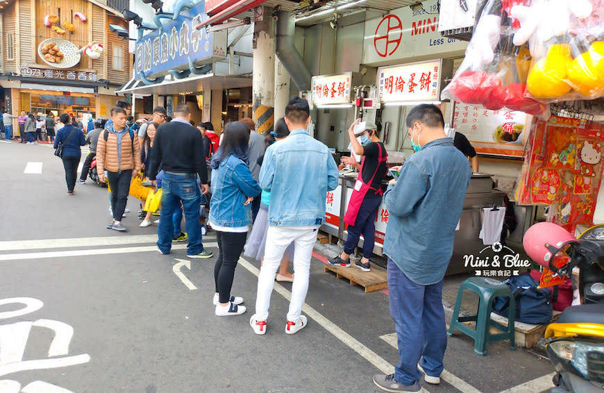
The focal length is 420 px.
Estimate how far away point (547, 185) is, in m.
3.863
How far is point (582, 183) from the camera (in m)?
4.082
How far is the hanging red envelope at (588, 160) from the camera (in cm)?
393.4
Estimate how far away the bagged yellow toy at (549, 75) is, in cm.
249.4
